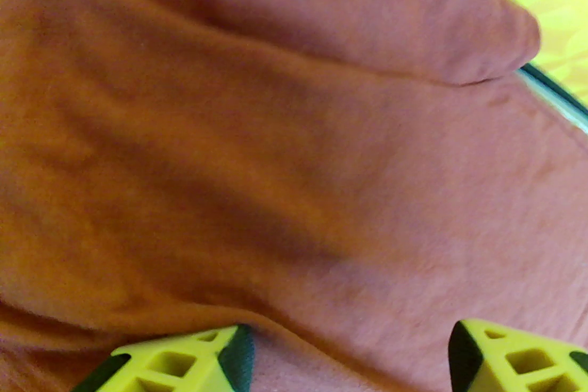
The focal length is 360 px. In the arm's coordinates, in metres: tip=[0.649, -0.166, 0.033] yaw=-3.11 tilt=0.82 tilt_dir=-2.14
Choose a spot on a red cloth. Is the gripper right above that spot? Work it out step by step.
Red cloth: pixel (297, 135)
Where the gripper would land: (293, 304)
Gap right in the image ≈ 0.001 m
Gap up in the image ≈ 0.054 m
Image right, in the arm's axes = (cos(yaw), sin(yaw)) = (cos(-3.11), sin(-3.11)) = (-1.000, -0.032)
Image up, in the arm's axes = (-sin(yaw), cos(yaw)) = (0.032, -1.000)
Move = gap right × image right + gap up × image up = 0.001 × (-1.000, -0.032) + 0.054 × (0.032, -1.000) = (0.001, -0.054) m
Goal = tip + move = (0.649, -0.166) + (0.001, -0.054) = (0.650, -0.220) m
Length of the move = √(0.001² + (-0.054)²) = 0.054 m
Lined up (within 0.02 m)? 0.054 ≥ 0.02, so no
